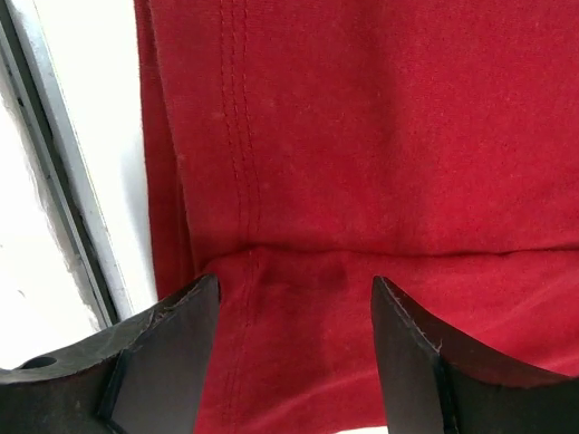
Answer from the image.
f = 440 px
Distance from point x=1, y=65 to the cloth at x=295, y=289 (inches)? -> 4.8 inches.
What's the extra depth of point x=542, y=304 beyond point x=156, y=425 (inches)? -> 4.9 inches.
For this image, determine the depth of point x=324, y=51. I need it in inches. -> 5.4 inches.
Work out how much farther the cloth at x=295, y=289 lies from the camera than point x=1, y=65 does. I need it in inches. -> 2.1 inches.
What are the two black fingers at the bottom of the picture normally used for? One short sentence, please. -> They are normally used for gripping and picking things up.
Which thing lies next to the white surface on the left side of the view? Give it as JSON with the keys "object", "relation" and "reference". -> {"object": "red fabric", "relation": "next to", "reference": "white surface"}
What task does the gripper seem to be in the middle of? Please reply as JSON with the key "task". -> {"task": "handling or folding a piece of fabric"}
